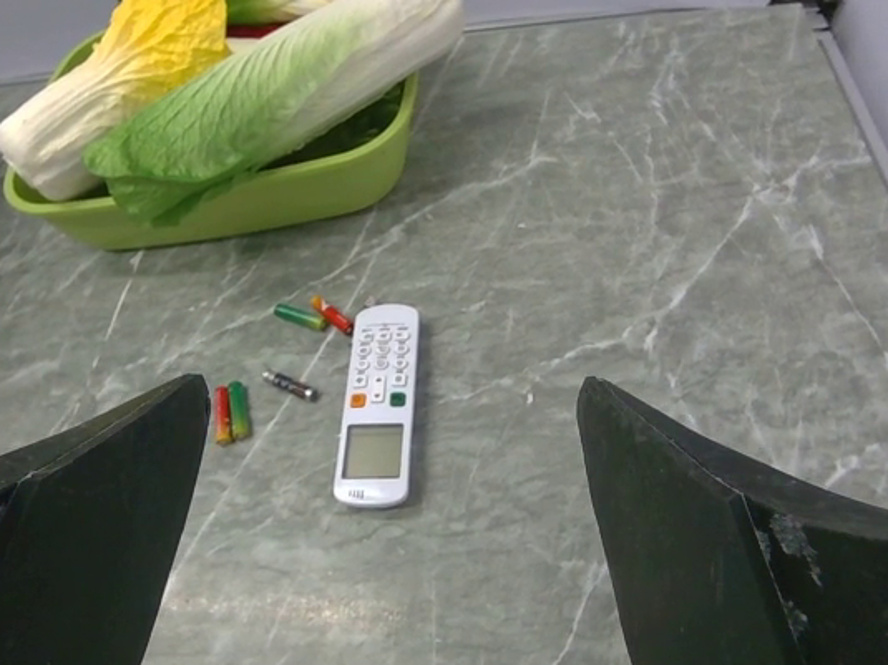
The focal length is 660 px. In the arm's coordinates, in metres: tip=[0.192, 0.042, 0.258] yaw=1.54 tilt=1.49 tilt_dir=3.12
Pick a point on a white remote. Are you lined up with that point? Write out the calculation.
White remote: at (372, 476)
Where the gripper would land, going straight down: (496, 611)
Offset right in the image ≈ -0.068 m
Offset up in the image ≈ 0.075 m
Image right, in the arm's axes = (cos(yaw), sin(yaw)) = (cos(1.54), sin(1.54)) = (0.031, 1.000)
Image up, in the arm's axes = (-sin(yaw), cos(yaw)) = (-1.000, 0.031)
Move = offset right * image right + offset up * image up = -0.068 * (0.031, 1.000) + 0.075 * (-1.000, 0.031) = (-0.077, -0.066) m
Goal = tip + move = (0.192, 0.042) + (-0.077, -0.066) = (0.115, -0.024) m
Distance to move = sqrt((-0.077)^2 + (-0.066)^2) = 0.101 m
Lined up (within 0.02 m)? 0.101 >= 0.02, so no
